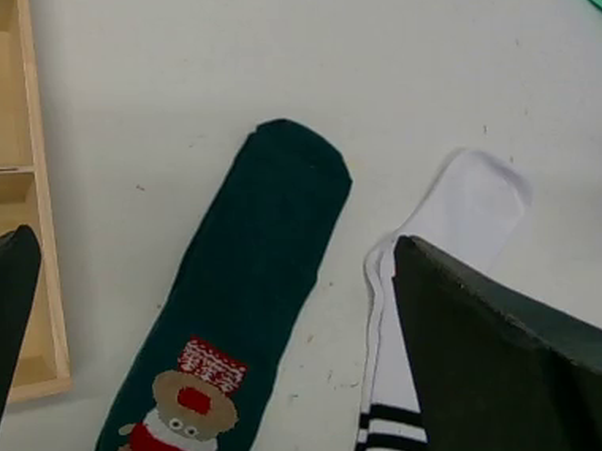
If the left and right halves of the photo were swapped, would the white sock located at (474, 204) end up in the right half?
no
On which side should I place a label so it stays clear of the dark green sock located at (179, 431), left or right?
right
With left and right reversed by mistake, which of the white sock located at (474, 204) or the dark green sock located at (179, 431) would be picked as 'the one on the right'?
the dark green sock
